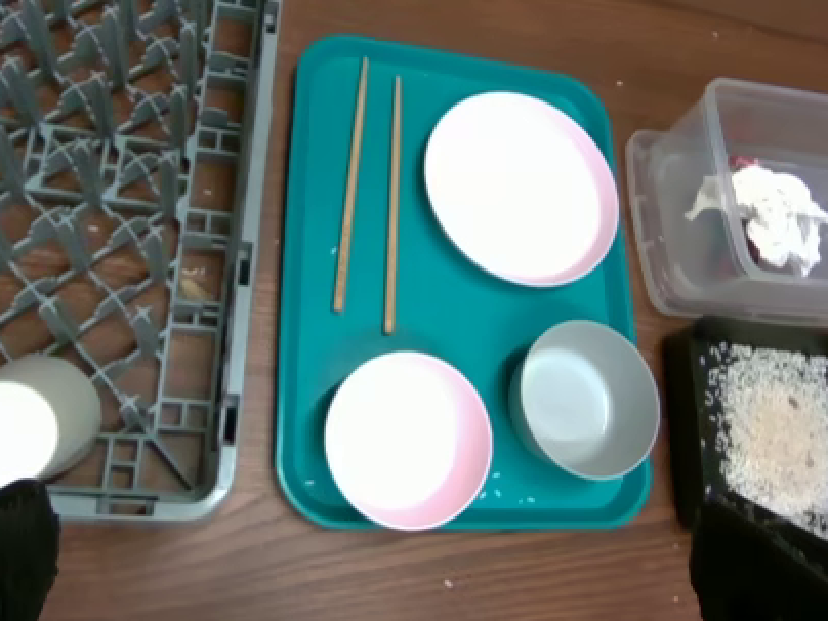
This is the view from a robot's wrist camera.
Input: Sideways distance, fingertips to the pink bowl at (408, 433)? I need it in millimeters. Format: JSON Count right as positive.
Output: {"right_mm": 23}
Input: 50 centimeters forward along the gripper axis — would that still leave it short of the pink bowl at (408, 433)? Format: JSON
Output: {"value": false}
